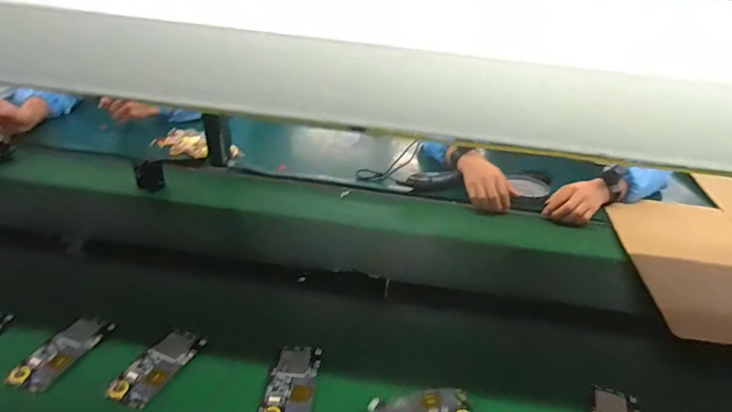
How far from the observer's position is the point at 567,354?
62.2 cm

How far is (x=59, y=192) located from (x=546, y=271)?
111.7cm

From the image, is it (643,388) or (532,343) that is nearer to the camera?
(532,343)

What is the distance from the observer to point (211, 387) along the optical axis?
610 mm

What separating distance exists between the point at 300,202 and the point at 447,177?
1.132 ft

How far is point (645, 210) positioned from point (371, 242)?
670 mm

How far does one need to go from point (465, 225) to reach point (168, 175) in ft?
2.21

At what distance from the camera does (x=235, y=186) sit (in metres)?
1.09

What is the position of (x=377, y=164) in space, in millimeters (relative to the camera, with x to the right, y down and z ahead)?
(41, -122, 1362)

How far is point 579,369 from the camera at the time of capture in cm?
60.7

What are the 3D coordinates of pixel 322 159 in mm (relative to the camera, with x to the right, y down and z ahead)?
(-121, -134, 1346)

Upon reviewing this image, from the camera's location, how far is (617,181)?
3.343ft

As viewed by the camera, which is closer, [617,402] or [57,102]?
[617,402]

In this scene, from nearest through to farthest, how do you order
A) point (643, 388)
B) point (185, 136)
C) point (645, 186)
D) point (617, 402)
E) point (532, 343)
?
point (617, 402)
point (532, 343)
point (643, 388)
point (645, 186)
point (185, 136)

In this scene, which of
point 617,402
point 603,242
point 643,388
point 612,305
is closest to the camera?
point 617,402

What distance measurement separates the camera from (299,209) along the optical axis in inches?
41.14

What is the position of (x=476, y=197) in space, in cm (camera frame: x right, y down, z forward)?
(25.0, -1.9, 99.9)

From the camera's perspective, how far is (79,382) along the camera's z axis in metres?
0.63

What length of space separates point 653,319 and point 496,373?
336 mm

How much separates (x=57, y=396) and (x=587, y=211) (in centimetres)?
98.2

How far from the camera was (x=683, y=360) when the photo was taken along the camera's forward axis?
700 millimetres

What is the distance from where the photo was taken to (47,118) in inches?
50.65

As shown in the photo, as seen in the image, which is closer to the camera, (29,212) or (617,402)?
(617,402)
